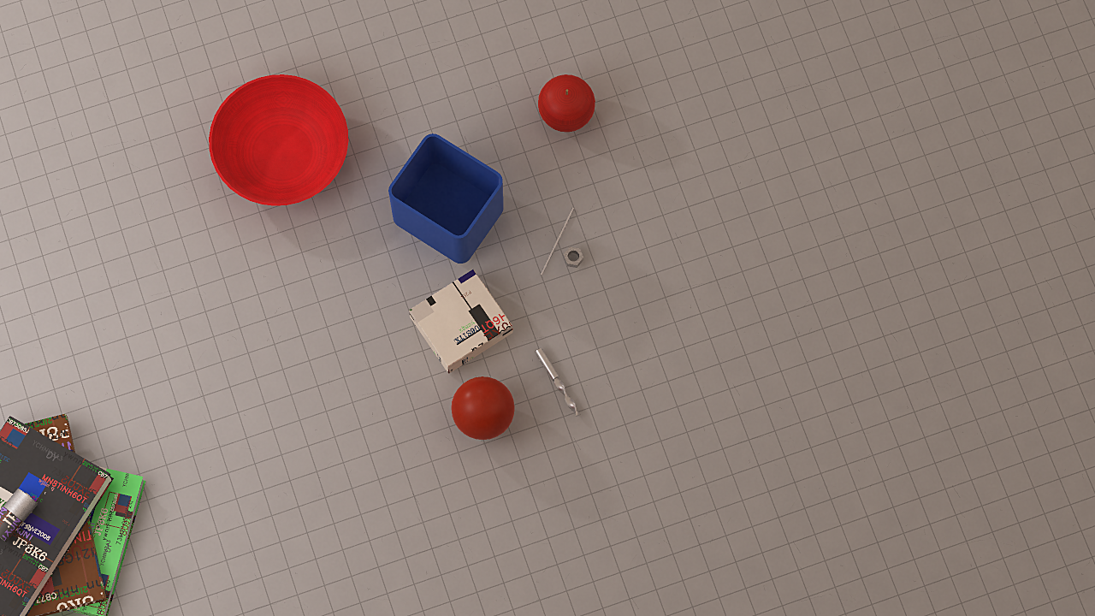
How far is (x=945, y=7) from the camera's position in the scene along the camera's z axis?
2.766 meters

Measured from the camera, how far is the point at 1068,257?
2.684 meters

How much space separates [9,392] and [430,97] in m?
0.558

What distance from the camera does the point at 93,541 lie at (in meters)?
2.564

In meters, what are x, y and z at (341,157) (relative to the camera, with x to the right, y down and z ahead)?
(-0.222, -0.162, 2.667)

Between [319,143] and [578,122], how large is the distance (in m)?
0.286

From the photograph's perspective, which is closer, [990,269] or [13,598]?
[13,598]

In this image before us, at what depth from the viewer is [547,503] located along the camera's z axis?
2604mm

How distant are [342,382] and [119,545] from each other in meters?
0.290

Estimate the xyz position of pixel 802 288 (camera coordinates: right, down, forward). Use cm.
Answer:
(27.6, -2.1, 267.2)

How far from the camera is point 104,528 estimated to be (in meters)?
2.572

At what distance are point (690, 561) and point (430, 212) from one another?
1.552 ft

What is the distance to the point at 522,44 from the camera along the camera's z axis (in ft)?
9.021

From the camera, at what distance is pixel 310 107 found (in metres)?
2.708

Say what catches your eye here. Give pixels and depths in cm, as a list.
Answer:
- bin [446,198]: 269.5 cm
- bowl [278,139]: 271.2 cm

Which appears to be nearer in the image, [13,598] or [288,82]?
[13,598]

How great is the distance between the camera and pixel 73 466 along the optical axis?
2.549 m

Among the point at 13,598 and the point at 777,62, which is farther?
the point at 777,62
